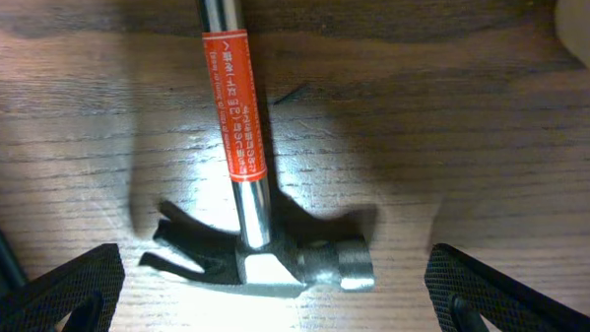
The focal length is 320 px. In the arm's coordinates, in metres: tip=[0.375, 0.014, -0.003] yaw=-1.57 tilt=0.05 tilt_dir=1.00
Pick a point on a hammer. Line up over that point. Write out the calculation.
Hammer: at (262, 264)
Where the gripper would land: (271, 270)
Error right in the picture ≈ -0.003 m
Error up in the picture ≈ 0.006 m
Picture right, in the arm's axes = (cos(yaw), sin(yaw)) = (cos(-1.57), sin(-1.57)) = (0.001, -1.000)
Picture up, in the arm's axes = (-sin(yaw), cos(yaw)) = (1.000, 0.001)
Move = error right × picture right + error up × picture up = -0.003 × (0.001, -1.000) + 0.006 × (1.000, 0.001) = (0.006, 0.003) m
Target = tip + move = (0.375, 0.014) + (0.006, 0.003) = (0.381, 0.017) m
Length of the move = √(0.006² + 0.003²) = 0.007 m
Already lined up (within 0.02 m)? 0.007 < 0.02, so yes
